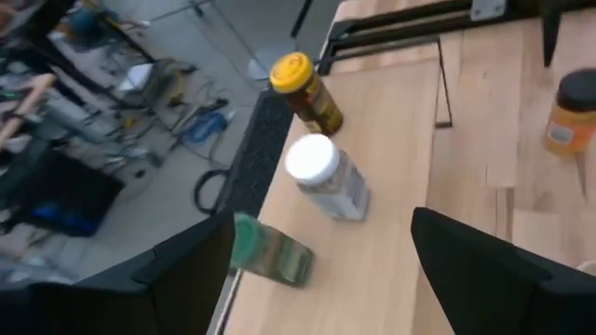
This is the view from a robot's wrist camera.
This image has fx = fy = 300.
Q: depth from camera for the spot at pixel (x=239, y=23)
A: 104.9 in
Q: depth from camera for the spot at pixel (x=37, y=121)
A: 79.9 in
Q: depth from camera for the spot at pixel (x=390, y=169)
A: 13.2 in
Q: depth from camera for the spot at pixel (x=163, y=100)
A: 103.2 in
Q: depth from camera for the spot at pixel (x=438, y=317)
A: 14.7 in
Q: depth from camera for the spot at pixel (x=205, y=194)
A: 69.9 in
